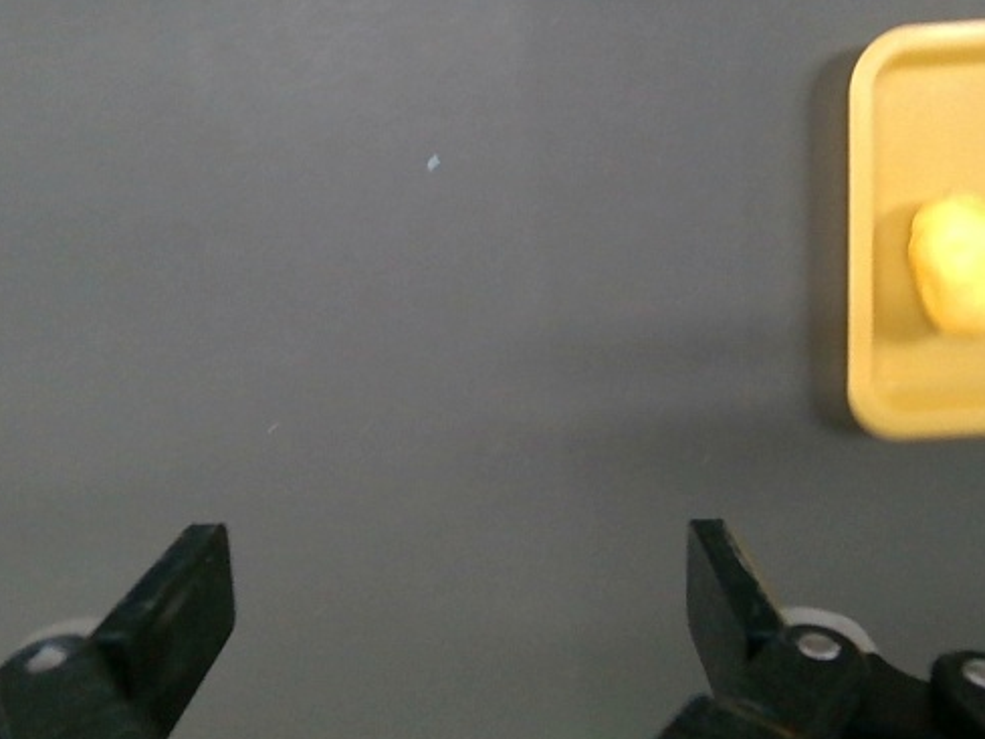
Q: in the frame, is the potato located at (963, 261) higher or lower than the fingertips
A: higher
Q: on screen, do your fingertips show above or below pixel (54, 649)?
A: above
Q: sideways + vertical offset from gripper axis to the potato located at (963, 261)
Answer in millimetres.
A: 283 to the right / 45 up
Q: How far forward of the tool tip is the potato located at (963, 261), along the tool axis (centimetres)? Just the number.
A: 31.1
